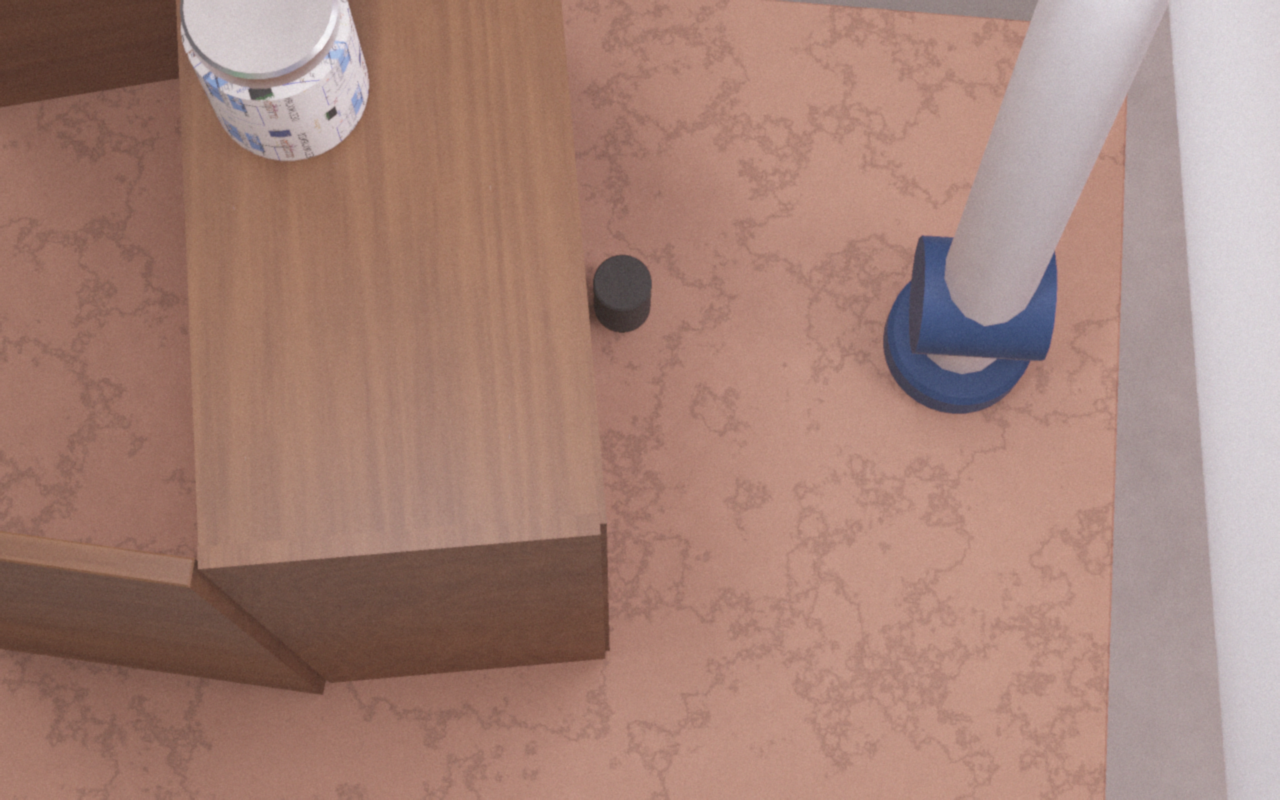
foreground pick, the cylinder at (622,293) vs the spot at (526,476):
the spot at (526,476)
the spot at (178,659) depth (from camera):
1.37 m
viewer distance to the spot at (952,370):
1.50 m
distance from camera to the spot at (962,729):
1.48 m
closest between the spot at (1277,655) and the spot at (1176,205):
the spot at (1277,655)
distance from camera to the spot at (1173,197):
2.50 m
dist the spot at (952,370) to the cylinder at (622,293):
0.24 m
